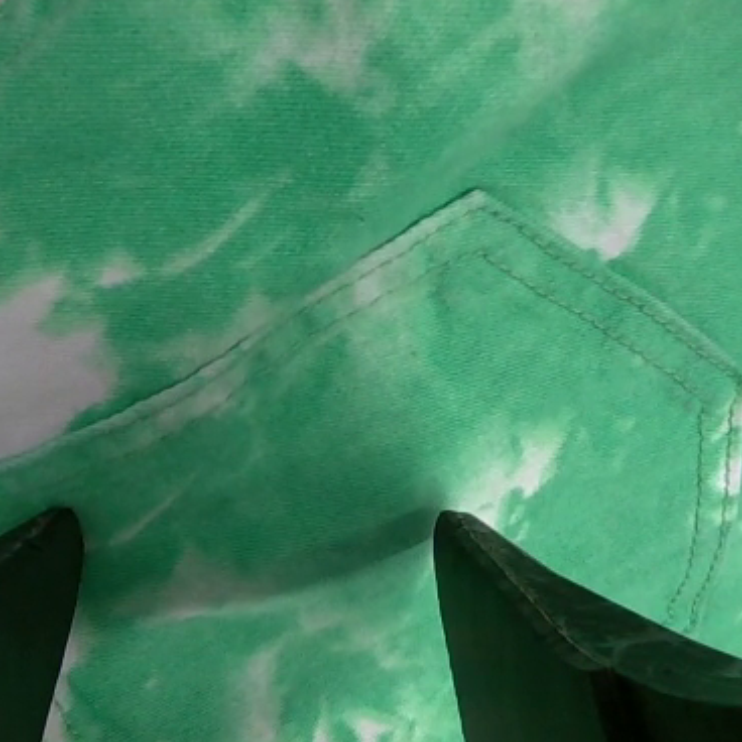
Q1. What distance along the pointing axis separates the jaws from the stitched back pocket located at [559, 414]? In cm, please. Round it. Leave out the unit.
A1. 2

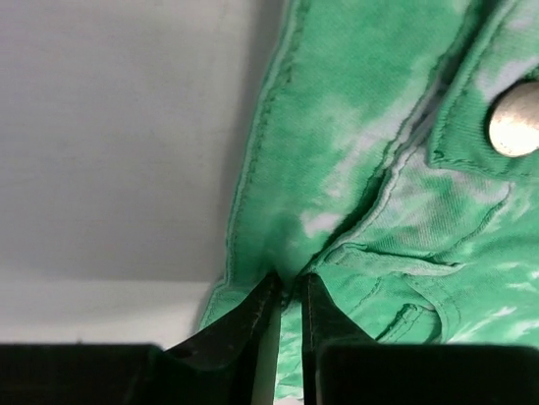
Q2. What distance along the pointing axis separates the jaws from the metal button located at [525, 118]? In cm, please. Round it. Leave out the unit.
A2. 2

